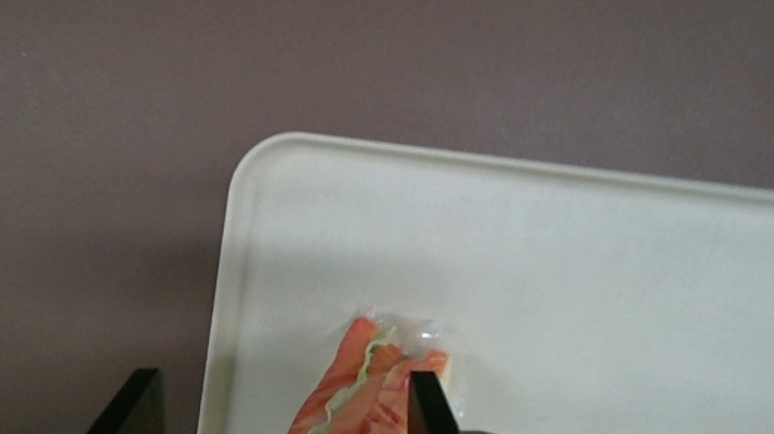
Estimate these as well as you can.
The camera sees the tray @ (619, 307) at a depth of 27 cm.
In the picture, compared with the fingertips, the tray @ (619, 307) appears higher.
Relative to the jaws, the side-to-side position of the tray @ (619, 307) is 15 cm to the right.
